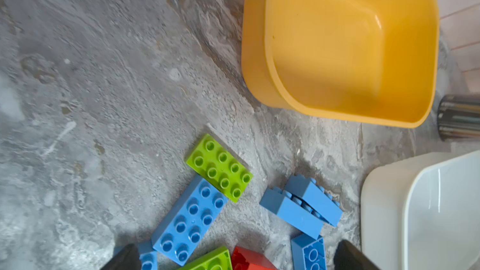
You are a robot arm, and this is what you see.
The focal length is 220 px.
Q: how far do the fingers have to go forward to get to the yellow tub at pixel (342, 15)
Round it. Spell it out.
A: twenty-four centimetres
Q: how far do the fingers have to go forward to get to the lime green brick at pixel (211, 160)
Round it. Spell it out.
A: eleven centimetres
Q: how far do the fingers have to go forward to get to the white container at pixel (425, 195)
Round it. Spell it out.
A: twenty-three centimetres
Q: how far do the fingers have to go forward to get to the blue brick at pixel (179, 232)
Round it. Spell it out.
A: six centimetres
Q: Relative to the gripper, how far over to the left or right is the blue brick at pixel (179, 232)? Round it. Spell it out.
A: left: four centimetres
